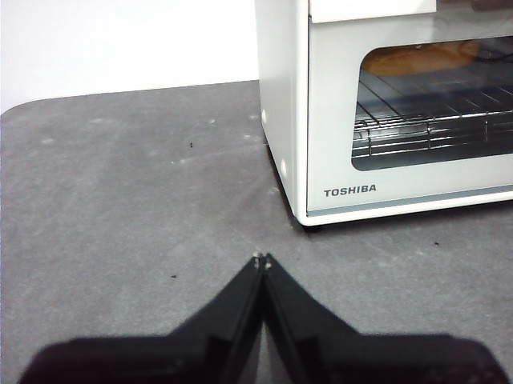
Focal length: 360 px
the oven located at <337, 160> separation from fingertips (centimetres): 14
